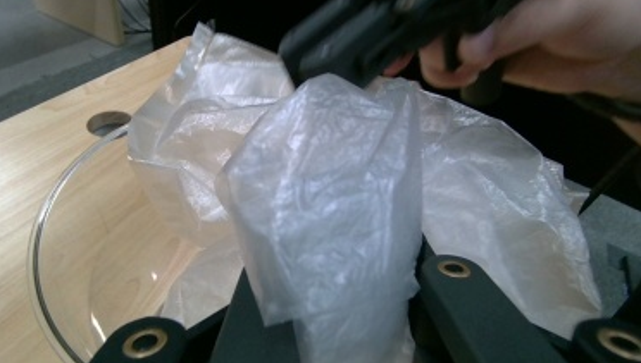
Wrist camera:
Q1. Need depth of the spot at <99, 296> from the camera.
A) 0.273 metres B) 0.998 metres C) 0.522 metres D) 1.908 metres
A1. A) 0.273 metres

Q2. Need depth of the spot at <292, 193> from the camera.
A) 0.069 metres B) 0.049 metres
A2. A) 0.069 metres

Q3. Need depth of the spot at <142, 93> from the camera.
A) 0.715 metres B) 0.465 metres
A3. B) 0.465 metres

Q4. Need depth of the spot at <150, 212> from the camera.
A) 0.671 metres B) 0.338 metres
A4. B) 0.338 metres

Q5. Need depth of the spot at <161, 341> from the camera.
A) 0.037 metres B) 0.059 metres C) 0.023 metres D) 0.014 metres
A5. B) 0.059 metres

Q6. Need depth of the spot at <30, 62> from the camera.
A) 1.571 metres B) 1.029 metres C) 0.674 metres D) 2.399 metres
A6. A) 1.571 metres

